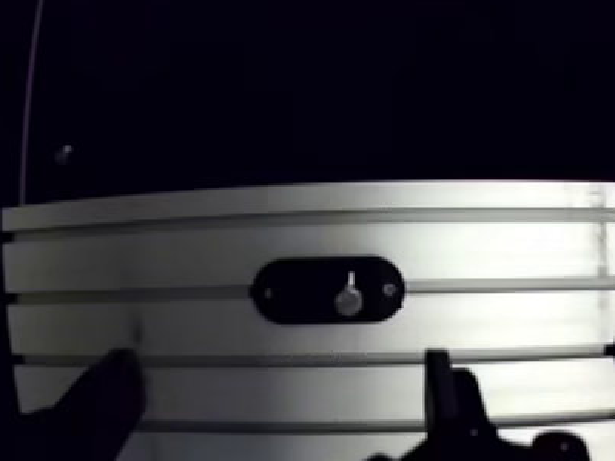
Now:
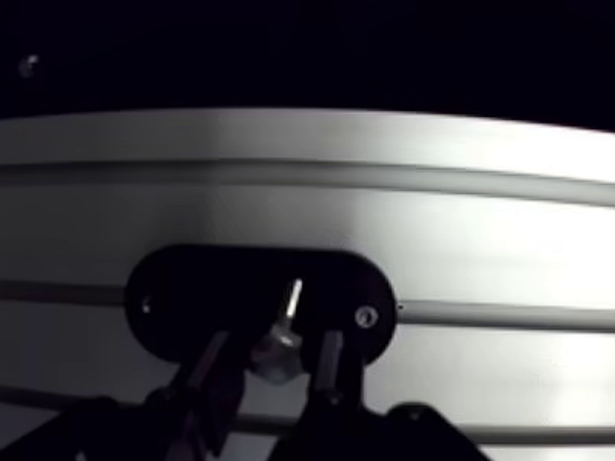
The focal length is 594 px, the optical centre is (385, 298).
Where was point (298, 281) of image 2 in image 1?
[351, 272]
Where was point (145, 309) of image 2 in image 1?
[267, 296]
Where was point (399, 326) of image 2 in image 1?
[407, 294]
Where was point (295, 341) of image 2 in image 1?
[357, 293]
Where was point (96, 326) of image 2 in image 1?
[232, 310]
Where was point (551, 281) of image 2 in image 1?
[487, 264]
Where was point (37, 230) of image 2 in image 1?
[193, 256]
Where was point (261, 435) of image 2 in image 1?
[333, 367]
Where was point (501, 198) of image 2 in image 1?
[455, 222]
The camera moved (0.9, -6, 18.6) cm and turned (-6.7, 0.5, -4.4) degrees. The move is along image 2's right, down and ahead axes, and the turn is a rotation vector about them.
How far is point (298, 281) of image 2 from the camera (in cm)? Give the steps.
Match in image 1: (351, 272)
Lens distortion: small
With the camera's turn undone = (351, 272) rotated by (6.7, -0.5, 4.4) degrees = (350, 199)
Parallax in y = 199 − 281 = -82 px
Pixels from centre = 199 − 298 = -99 px
Depth = (focal length × move down − pixels from centre × move ahead) / parallax = (594 × (-6) − (-99) × 18.6) / (-82) = (-3564 − (-1841.4)) / (-82) = -1722.6 / (-82) = 21.0 cm
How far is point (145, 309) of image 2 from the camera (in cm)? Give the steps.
Match in image 1: (267, 296)
Lens distortion: too large to triangulate
Estimated depth ≈ 21.1 cm
